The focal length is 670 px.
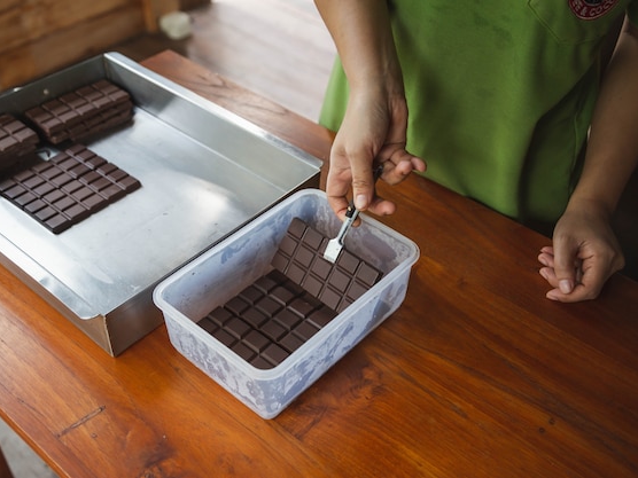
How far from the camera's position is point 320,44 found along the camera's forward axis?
3.24 metres

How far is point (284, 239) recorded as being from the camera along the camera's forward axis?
937 mm

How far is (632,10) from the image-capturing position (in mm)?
1007

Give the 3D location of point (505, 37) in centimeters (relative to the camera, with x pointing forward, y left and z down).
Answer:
(100, -28, -30)

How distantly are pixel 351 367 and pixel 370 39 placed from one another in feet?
1.62

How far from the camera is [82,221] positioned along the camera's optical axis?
1030 millimetres

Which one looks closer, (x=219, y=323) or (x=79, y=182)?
(x=219, y=323)

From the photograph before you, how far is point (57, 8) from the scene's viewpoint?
2.70 m

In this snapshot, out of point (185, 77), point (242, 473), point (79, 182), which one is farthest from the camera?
point (185, 77)

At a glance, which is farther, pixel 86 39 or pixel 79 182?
pixel 86 39

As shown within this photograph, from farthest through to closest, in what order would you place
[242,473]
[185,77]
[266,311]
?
[185,77], [266,311], [242,473]

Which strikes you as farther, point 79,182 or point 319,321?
point 79,182

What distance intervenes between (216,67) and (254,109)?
1.79 m

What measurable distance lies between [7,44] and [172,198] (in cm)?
191

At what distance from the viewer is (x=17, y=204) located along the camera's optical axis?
1041 millimetres

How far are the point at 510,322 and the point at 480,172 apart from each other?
1.10 ft

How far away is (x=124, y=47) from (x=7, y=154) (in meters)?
2.14

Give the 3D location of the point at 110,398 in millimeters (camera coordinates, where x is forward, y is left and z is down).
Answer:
(791, 247, 189)

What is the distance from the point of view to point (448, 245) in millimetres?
1028

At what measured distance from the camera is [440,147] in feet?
3.86

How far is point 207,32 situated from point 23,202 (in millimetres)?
2372

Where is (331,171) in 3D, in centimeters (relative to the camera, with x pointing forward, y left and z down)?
(93, -2, -9)

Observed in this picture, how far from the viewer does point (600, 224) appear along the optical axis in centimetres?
101
